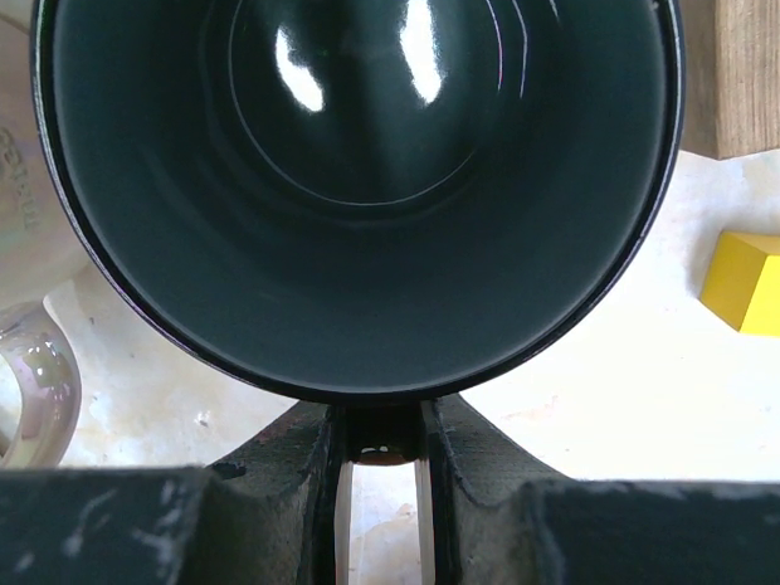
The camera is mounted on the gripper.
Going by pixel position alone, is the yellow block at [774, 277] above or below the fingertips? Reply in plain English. The yellow block at [774, 277] appears above the fingertips in the image.
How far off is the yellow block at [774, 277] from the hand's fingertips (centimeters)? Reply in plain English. Straight-line range from the fingertips to the yellow block at [774, 277]: 11.2cm.
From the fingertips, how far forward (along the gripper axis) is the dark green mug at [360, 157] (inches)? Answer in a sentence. Moving straight along its axis, the tool tip reaches the level of the dark green mug at [360, 157] after 1.1in.
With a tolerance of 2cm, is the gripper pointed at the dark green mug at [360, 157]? No
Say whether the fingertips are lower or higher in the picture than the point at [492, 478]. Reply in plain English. In the picture, the fingertips appear higher than the point at [492, 478].
